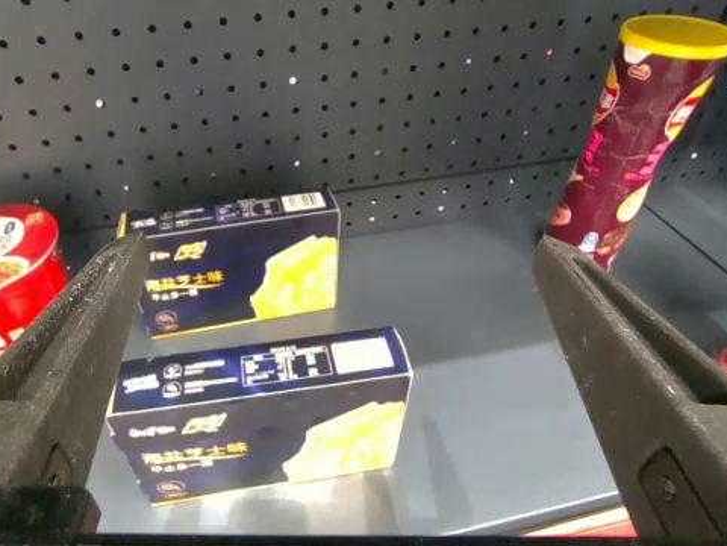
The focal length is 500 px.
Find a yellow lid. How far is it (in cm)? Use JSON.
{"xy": [680, 37], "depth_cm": 33.4}
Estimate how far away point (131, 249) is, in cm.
10.9
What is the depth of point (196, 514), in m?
0.309
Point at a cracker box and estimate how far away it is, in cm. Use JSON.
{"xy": [252, 416], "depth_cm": 26.0}
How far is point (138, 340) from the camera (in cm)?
41.4
